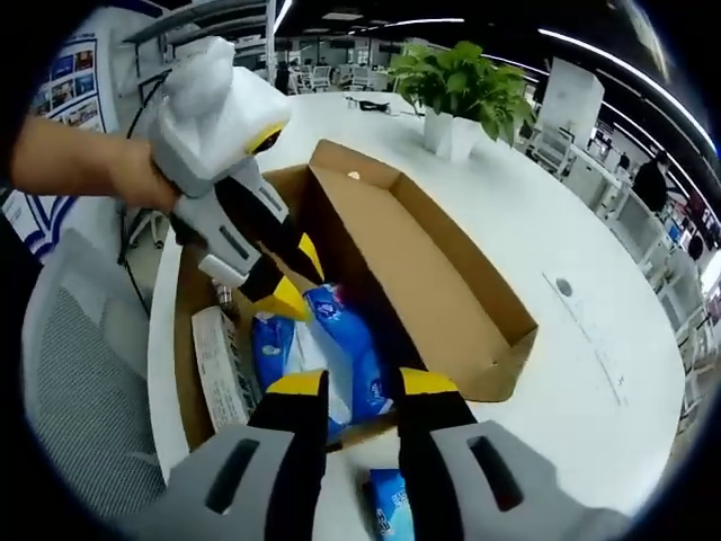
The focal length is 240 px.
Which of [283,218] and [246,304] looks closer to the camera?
[283,218]

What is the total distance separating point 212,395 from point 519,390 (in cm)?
29.0

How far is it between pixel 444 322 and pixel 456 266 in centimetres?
12.4

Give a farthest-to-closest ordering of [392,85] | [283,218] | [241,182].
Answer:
[392,85]
[283,218]
[241,182]

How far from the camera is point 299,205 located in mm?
318

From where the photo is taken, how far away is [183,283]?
0.528 feet

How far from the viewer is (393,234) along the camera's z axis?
0.814ft

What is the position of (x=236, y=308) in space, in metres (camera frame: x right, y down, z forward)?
(-0.135, 0.044, 0.228)

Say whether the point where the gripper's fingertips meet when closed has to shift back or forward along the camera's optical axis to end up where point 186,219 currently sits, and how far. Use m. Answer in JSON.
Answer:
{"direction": "back", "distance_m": 0.021}

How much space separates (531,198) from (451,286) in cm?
46.2

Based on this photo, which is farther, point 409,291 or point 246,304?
point 246,304

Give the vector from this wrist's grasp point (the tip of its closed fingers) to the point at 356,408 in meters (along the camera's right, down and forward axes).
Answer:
(-0.015, 0.042, 0.015)

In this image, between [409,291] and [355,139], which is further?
[355,139]

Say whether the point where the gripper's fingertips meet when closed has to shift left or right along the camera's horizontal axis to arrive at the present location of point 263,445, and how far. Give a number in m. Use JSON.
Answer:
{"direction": "left", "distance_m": 0.040}

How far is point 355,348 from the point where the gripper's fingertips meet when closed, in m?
0.05

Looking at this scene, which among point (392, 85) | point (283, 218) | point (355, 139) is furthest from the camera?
point (392, 85)

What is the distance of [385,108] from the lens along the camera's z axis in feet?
2.82

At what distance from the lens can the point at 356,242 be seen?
0.19 meters

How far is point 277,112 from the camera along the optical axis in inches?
4.02

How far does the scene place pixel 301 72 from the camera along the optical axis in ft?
12.88

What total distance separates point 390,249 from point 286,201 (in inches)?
6.76

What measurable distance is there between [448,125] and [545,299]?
44.2 centimetres

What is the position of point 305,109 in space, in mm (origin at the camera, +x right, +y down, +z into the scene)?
(-247, -698, 871)

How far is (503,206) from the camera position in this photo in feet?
1.40

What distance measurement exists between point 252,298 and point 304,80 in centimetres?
582.8

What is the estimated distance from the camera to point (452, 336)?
16.8 centimetres

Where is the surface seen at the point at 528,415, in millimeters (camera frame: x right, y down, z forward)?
(182, 162, 172)
